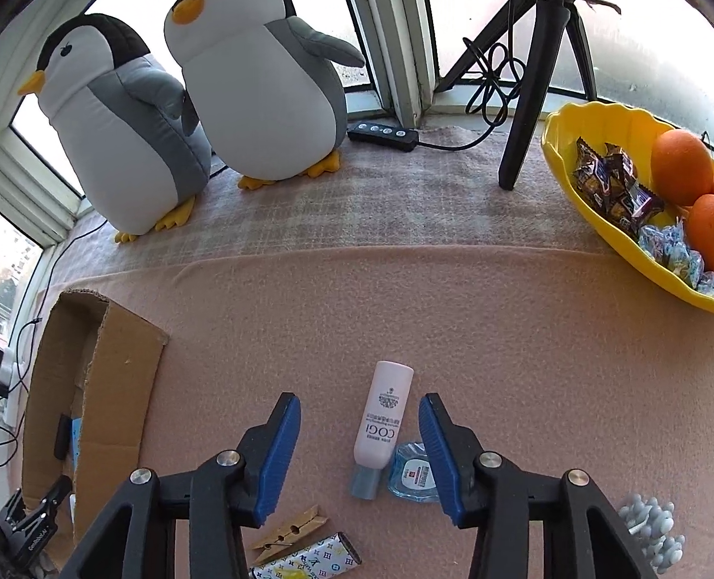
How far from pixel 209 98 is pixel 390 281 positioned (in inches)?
8.12

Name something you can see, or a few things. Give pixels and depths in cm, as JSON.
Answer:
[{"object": "small blue bottle", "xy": [414, 478], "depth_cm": 12.1}, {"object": "pink blanket", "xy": [457, 324], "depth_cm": 16.9}, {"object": "white tube", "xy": [383, 418], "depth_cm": 13.7}]

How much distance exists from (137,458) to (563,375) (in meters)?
0.303

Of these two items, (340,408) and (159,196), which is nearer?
(340,408)

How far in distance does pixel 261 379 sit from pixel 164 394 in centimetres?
9.2

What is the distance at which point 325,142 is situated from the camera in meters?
0.237

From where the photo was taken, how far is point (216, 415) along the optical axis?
17.6 centimetres

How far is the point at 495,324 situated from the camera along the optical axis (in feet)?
0.538

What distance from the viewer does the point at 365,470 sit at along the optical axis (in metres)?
0.132

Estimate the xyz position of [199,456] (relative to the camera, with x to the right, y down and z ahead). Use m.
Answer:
(-0.107, 0.110, 0.164)

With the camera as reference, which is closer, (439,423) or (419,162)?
(439,423)

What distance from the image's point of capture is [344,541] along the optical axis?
119mm

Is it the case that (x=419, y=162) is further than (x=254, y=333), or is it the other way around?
(x=419, y=162)

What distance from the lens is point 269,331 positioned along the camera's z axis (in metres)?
0.196

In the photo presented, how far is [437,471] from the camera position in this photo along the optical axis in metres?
0.079

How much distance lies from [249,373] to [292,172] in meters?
0.174

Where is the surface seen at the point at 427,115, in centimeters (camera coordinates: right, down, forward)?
(7.1, -17.9, 27.2)

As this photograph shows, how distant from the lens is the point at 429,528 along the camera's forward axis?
119 millimetres
